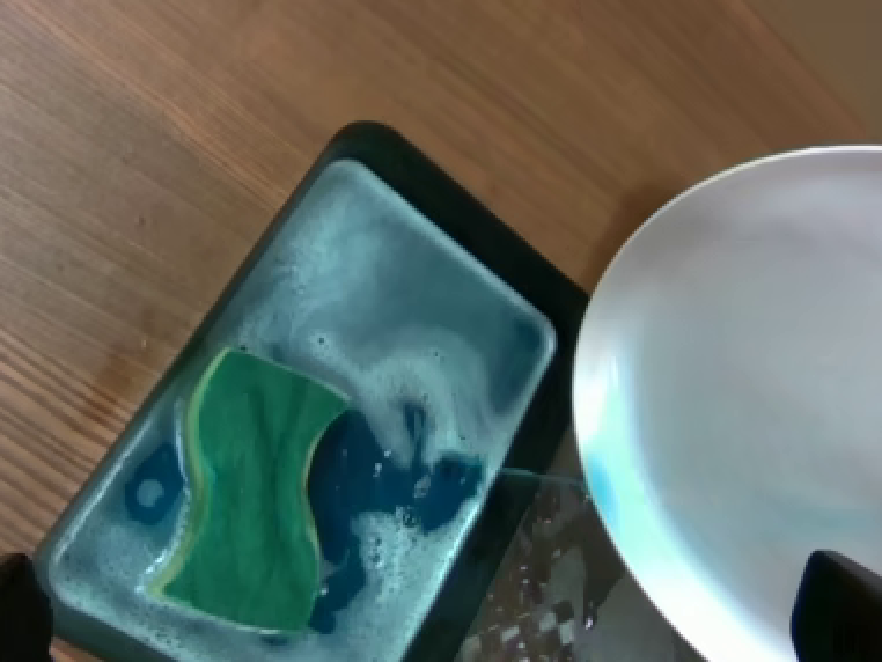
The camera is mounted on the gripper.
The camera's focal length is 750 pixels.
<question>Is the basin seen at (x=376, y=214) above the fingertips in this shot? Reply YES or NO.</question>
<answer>YES.</answer>
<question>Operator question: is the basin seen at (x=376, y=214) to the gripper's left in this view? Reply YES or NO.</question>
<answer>YES</answer>
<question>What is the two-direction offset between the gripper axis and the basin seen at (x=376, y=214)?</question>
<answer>The gripper should go 2.6 cm left and 5.1 cm down.</answer>
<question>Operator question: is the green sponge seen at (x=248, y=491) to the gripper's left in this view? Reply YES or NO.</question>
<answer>YES</answer>
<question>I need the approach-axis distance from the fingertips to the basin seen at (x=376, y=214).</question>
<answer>32.2 cm forward.</answer>
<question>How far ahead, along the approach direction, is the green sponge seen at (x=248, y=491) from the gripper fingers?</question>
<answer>Roughly 21.2 cm ahead of the tips.</answer>
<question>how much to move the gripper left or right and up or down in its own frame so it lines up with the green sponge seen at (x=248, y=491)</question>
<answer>Go 8.2 cm left and 15.1 cm down.</answer>
